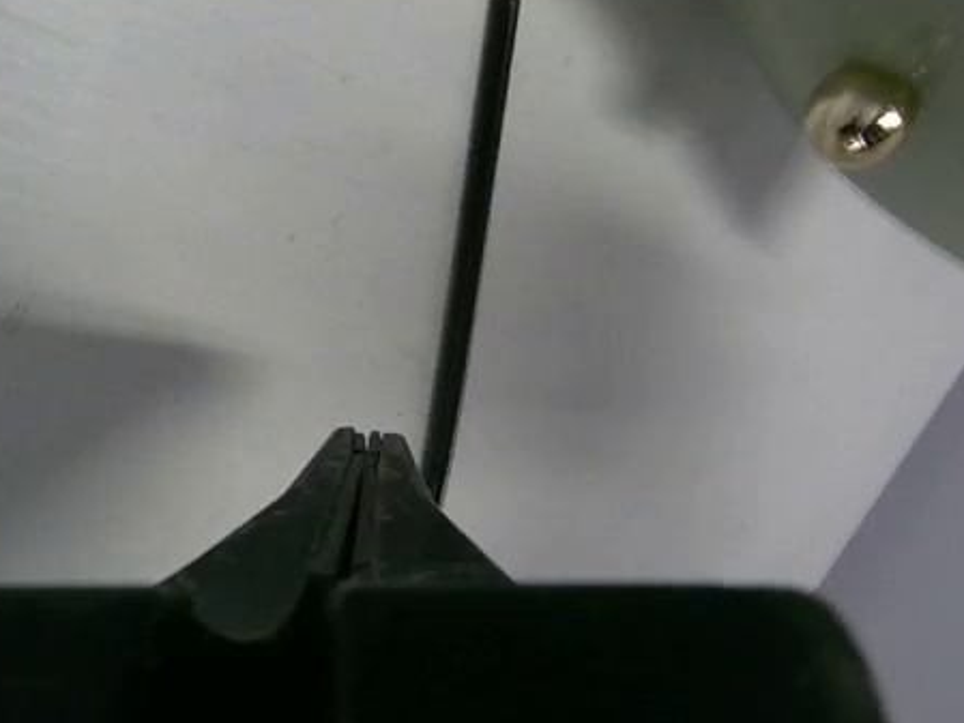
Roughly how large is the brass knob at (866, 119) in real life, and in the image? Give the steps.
True size: about 2.2 cm
Endpoints: (826, 79), (895, 149)
Size in the image = sqrt((895 - 826)^2 + (149 - 79)^2) = 98 px
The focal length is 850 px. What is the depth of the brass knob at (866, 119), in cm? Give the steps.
Depth = focal length * true size / size in the image = 850 * 2.2 / 98 = 19.1 cm
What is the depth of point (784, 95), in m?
0.21
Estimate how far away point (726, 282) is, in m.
0.31
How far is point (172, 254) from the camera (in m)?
0.17
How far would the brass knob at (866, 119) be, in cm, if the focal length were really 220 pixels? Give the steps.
Depth = focal length * true size / size in the image = 220 * 2.2 / 98 = 4.9 cm
